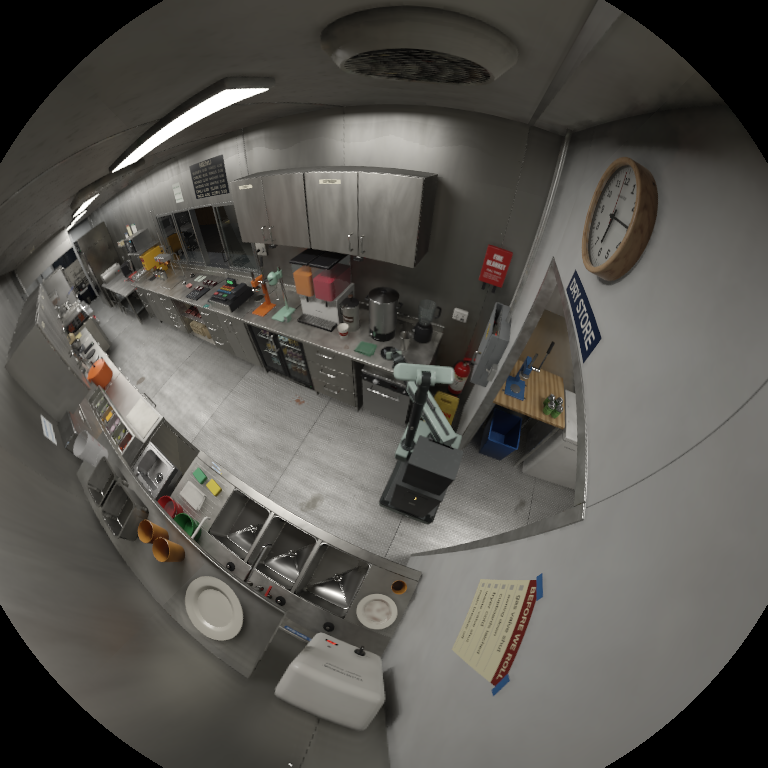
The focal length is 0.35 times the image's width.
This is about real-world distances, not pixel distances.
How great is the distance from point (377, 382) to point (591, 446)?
1947 mm

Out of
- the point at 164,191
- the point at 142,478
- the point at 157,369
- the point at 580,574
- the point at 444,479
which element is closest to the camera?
the point at 580,574

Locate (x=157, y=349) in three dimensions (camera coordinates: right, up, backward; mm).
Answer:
(-3816, 581, -3332)

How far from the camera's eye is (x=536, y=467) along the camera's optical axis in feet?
7.265

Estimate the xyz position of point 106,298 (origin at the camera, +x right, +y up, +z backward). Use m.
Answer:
(-7.234, 2.229, -3.965)

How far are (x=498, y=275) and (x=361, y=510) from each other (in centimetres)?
221.1

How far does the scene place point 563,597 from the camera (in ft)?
0.754

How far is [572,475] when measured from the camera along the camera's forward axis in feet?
6.776

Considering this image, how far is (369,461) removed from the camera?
2489 millimetres

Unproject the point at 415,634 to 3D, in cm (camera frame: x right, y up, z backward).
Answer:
(12.2, -96.8, -70.3)

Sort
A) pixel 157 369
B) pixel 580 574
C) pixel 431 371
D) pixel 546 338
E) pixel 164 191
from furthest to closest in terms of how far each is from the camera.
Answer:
1. pixel 157 369
2. pixel 164 191
3. pixel 546 338
4. pixel 431 371
5. pixel 580 574

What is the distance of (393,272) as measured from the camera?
6.737ft

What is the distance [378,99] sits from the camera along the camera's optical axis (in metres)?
0.873

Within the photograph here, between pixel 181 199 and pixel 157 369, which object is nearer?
pixel 181 199

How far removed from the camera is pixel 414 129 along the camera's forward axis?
111.9cm

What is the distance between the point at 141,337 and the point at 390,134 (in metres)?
5.246

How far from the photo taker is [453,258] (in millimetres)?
1752

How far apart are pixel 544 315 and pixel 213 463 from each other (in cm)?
260.0

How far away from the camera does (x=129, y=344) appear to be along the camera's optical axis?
11.209 ft

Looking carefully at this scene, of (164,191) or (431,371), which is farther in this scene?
(164,191)

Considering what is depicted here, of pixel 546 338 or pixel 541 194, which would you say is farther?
pixel 546 338

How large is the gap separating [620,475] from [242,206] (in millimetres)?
2580

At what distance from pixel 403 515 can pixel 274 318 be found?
2.143m
